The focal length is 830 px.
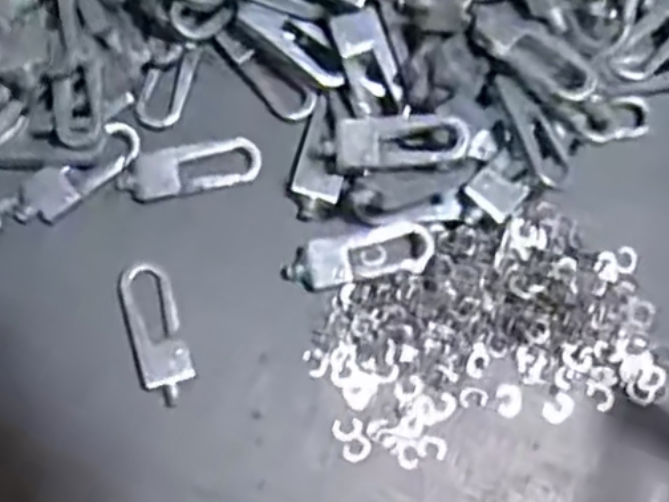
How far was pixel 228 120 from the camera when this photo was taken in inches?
10.35

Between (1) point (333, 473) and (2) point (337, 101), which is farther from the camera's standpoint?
(2) point (337, 101)

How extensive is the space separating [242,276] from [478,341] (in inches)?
2.87

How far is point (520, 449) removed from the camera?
24.3 centimetres

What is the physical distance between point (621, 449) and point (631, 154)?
92 millimetres

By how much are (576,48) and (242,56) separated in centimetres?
10.2

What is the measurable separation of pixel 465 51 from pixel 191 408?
0.134 meters

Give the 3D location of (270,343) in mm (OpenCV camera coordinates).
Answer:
(-19, 27, 244)

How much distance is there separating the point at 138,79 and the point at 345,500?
143 millimetres

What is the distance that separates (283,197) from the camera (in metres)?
0.258

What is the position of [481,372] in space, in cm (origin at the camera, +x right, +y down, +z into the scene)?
(4.3, 3.6, 24.7)

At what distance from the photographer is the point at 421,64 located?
252mm

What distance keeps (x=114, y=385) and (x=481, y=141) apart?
133 mm

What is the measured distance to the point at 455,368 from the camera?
246 mm

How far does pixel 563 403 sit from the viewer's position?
0.811 ft

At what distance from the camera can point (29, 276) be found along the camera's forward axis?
24.4 cm

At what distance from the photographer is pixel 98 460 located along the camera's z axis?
0.234 m

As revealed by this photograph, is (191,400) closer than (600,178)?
Yes

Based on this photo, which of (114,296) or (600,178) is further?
(600,178)

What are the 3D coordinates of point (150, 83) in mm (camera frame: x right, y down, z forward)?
(-58, -53, 262)

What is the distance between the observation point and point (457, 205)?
25.7 cm
